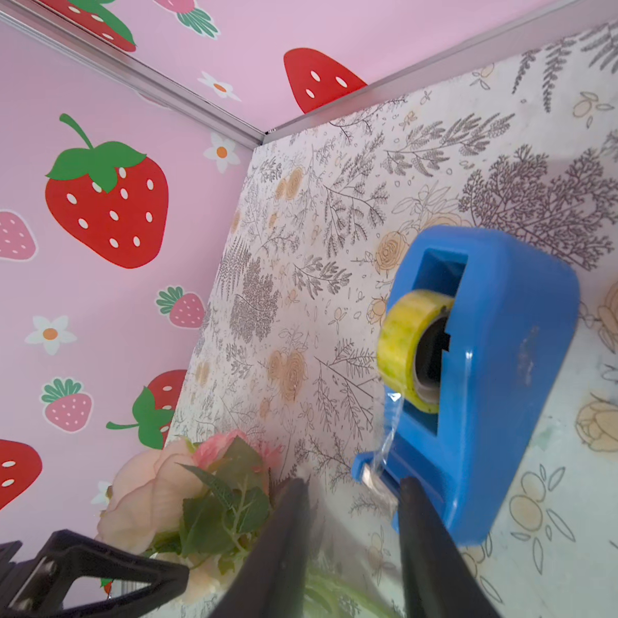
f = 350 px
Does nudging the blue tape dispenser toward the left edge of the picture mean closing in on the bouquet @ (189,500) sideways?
yes
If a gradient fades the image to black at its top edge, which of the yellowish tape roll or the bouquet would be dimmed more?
the yellowish tape roll
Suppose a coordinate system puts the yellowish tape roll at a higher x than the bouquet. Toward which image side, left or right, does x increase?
right
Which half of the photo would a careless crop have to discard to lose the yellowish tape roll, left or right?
right
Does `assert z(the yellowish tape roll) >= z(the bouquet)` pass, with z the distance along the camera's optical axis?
no
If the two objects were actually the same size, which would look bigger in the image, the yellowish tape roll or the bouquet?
the yellowish tape roll
